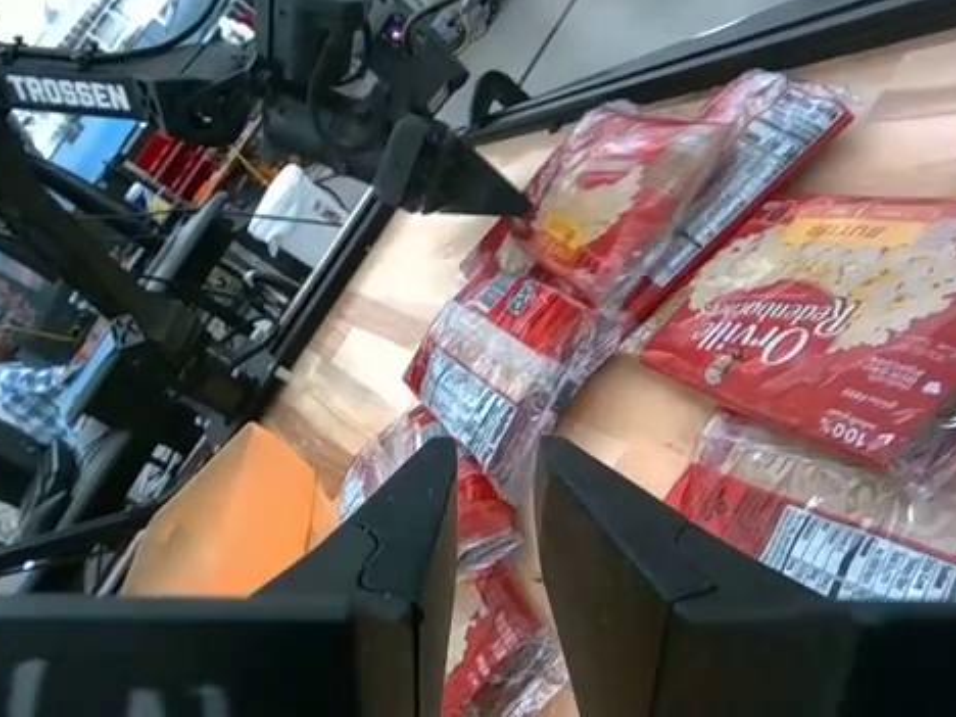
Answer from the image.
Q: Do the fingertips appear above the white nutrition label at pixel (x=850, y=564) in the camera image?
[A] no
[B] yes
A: B
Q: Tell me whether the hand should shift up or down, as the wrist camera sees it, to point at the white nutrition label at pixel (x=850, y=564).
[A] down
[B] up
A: A
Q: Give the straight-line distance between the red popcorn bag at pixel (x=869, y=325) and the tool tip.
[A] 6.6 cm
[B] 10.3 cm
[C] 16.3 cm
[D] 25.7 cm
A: C
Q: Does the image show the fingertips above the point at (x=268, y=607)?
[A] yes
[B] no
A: A
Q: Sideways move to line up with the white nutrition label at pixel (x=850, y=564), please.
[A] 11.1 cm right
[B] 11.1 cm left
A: A
